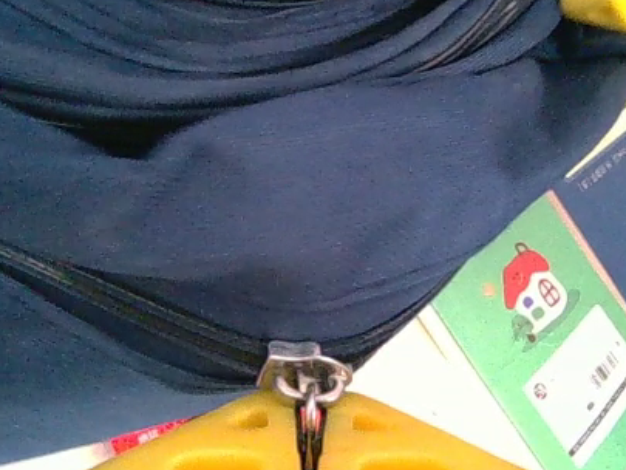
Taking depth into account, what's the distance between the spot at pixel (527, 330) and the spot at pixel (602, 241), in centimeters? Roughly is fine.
7 centimeters

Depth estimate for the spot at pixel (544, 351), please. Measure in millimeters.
272 millimeters

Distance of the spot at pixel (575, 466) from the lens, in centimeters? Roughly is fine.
26 centimeters

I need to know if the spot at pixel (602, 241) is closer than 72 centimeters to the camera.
yes

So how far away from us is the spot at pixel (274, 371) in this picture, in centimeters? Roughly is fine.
9 centimeters

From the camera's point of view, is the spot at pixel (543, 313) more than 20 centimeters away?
yes

